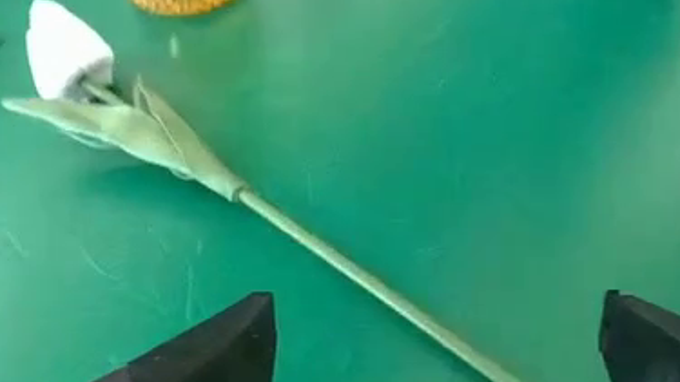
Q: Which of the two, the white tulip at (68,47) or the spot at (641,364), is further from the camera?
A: The white tulip at (68,47)
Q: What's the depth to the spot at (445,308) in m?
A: 0.179 m
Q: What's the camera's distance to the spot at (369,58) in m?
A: 0.265 m
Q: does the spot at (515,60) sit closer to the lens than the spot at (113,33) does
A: Yes
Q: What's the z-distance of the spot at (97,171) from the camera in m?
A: 0.235 m
